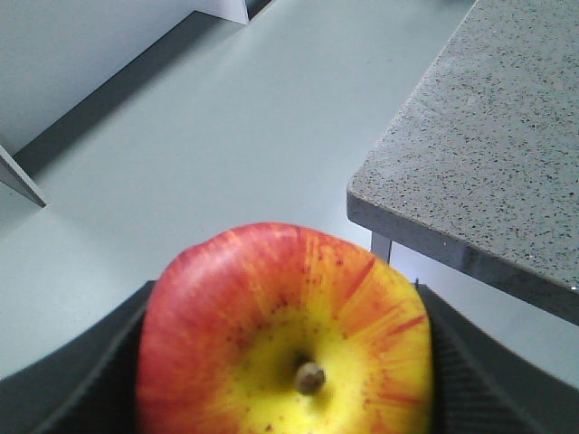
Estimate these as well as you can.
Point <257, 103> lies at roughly 1.68 m from the camera.
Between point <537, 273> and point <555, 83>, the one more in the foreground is point <537, 273>.
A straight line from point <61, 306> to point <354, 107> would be 1.12 m long.
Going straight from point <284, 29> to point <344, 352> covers 2.00 m.
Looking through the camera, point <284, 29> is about 1.94 m away.
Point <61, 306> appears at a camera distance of 1.25 m.
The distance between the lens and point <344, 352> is 0.09 m.
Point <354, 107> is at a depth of 1.61 m.
